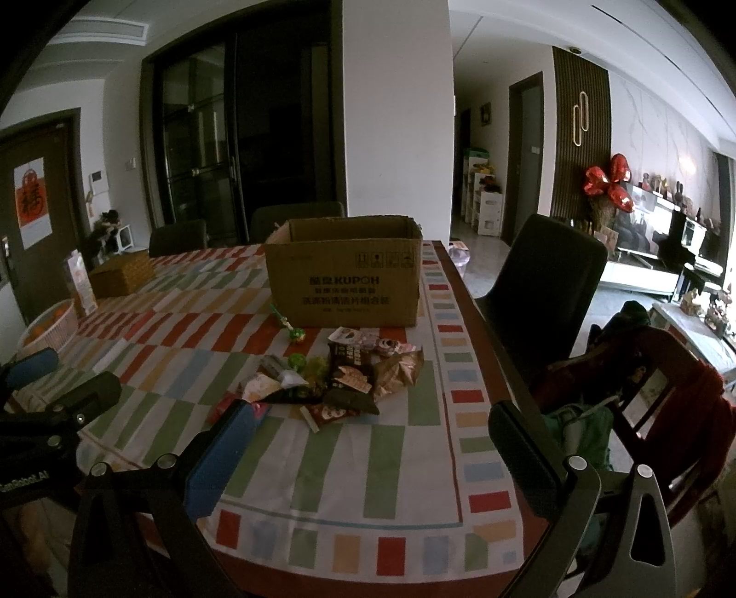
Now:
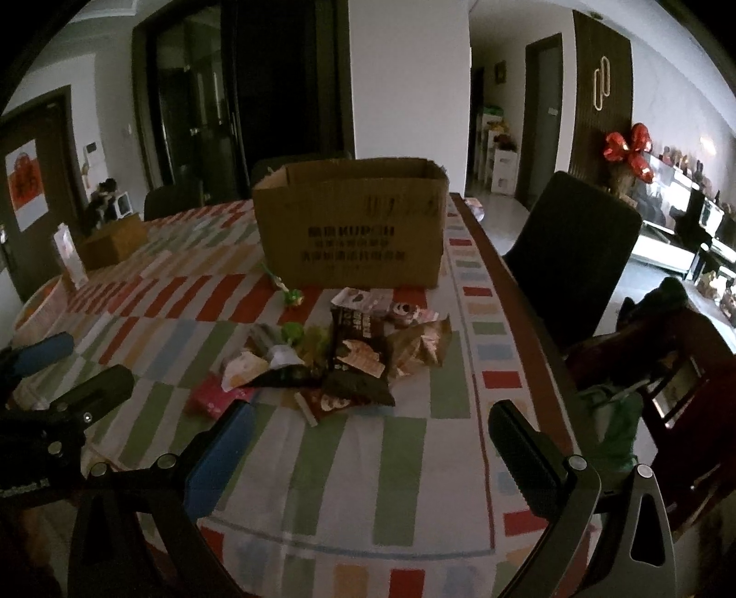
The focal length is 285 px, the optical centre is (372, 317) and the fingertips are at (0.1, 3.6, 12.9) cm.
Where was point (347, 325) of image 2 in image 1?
[341, 355]
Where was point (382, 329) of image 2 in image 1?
[370, 359]
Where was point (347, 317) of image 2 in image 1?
[342, 349]
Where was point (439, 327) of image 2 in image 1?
[415, 356]
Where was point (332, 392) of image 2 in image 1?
[331, 405]
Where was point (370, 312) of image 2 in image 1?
[360, 346]
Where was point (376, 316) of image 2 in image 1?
[364, 349]
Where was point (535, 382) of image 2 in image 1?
[496, 398]
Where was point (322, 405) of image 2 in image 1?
[322, 414]
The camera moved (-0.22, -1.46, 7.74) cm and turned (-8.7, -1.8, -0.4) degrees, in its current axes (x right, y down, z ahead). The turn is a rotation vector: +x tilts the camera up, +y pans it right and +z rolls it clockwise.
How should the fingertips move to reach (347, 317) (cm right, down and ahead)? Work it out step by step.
In image 1: (342, 349)
Lens distortion: too large to triangulate
Depth ≈ 29.8 cm
Right of the camera = (x − centre x) × depth ÷ focal length = (347 − 372) × 29.8 ÷ 285 = -2.6 cm
Down from the camera = (y − centre y) × depth ÷ focal length = (317 − 317) × 29.8 ÷ 285 = 0.0 cm
From the fingertips = (right, down, depth) − fingertips = (-2.6, 0.0, 29.8) − (0.1, 3.6, 12.9) = (-2.7, -3.6, 16.9) cm
Between the fingers? no
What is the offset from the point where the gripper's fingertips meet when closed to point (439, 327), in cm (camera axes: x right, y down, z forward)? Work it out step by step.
In image 1: (415, 356)
Lens distortion: too large to triangulate
Depth ≈ 27.4 cm
Right of the camera ≈ 6.6 cm
Down from the camera ≈ 1.0 cm
From the fingertips = (right, down, depth) − fingertips = (6.6, 1.0, 27.4) − (0.1, 3.6, 12.9) = (6.5, -2.6, 14.5) cm
Between the fingers? no
